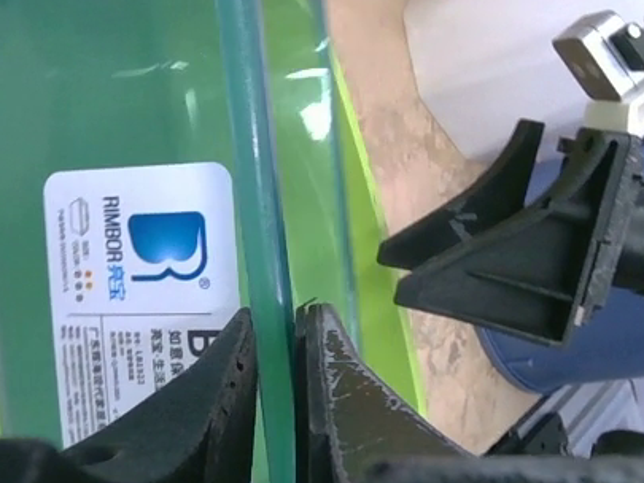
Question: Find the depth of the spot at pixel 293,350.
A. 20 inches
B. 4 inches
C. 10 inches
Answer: B

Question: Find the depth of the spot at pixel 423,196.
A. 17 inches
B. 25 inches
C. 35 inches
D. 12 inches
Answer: B

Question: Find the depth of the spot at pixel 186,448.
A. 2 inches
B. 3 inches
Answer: B

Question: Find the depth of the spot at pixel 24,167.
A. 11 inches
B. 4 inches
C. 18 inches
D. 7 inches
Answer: D

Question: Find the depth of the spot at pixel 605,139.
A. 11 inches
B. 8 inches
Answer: A

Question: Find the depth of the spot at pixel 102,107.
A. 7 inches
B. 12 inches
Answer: A

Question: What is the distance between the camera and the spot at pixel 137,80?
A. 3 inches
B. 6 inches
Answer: B

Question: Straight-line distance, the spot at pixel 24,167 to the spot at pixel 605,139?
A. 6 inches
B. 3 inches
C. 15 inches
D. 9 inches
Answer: D

